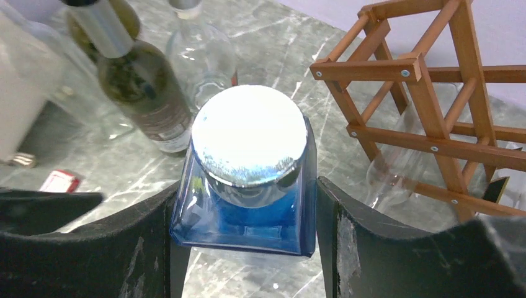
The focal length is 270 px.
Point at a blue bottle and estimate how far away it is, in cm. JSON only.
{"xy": [248, 217], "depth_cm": 10.5}
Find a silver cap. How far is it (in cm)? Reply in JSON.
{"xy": [250, 133], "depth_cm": 9.6}
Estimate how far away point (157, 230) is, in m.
0.090
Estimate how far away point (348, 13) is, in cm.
52.1
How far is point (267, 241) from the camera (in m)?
0.102
